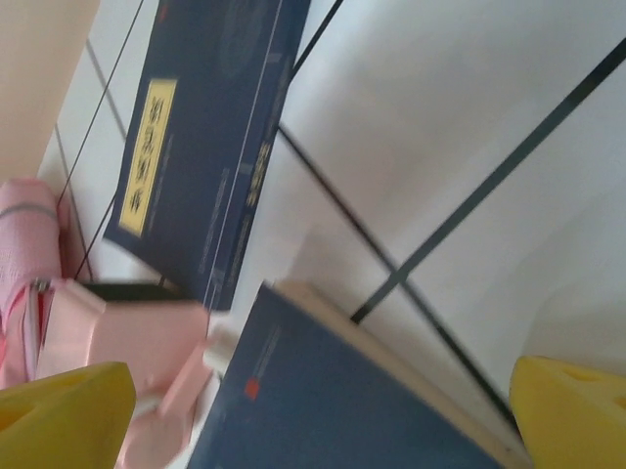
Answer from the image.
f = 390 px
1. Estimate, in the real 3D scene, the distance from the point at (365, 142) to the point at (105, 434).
roughly 11.5 cm
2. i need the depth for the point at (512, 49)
roughly 10.9 cm
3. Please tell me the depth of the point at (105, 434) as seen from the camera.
roughly 8.2 cm
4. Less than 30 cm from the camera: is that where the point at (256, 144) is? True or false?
true
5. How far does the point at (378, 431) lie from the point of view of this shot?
roughly 11.3 cm
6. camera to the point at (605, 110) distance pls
roughly 9.3 cm
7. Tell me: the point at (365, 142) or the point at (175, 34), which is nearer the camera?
the point at (365, 142)
